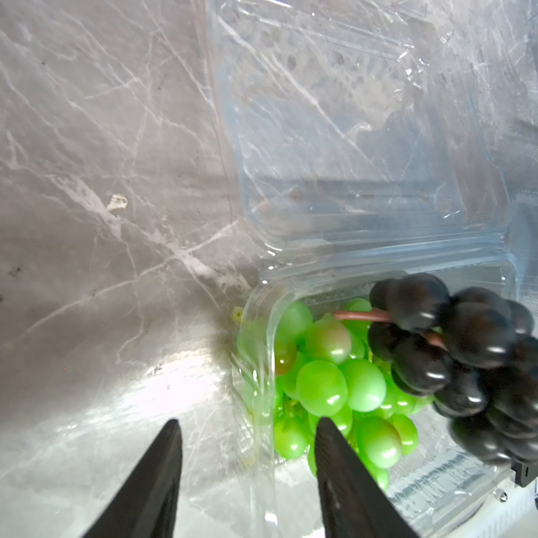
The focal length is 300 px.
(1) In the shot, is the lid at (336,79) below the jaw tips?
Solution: no
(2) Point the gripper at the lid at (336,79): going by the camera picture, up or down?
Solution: up
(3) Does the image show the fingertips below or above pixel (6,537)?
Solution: above
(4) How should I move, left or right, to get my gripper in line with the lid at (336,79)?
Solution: right
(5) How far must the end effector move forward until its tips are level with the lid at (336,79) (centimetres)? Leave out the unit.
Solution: 13
